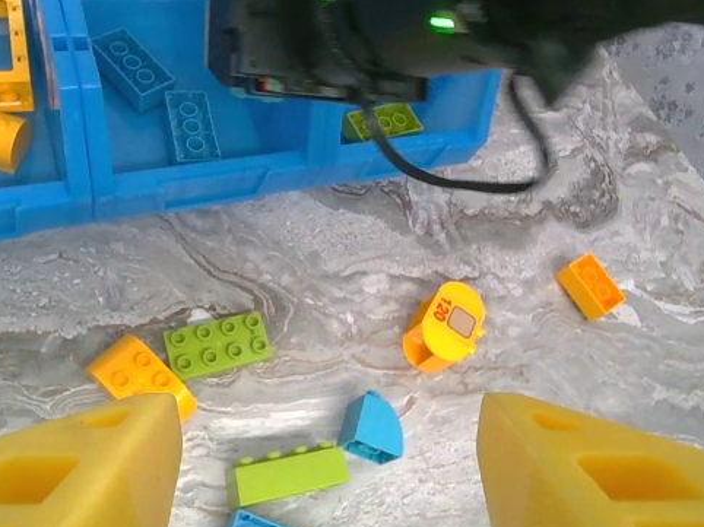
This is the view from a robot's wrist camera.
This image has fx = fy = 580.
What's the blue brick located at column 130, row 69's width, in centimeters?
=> 3.8 cm
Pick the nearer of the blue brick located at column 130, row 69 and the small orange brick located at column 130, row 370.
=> The small orange brick
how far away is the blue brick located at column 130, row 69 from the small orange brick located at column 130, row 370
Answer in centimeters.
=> 22.4 cm
